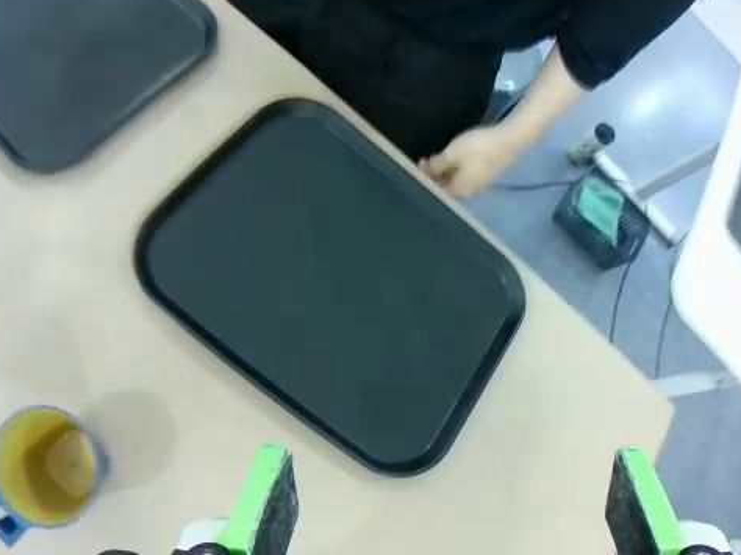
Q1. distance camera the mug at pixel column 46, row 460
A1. 0.354 meters

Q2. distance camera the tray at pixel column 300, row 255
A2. 0.510 meters

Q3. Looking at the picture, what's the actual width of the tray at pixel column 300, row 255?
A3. 0.347 meters

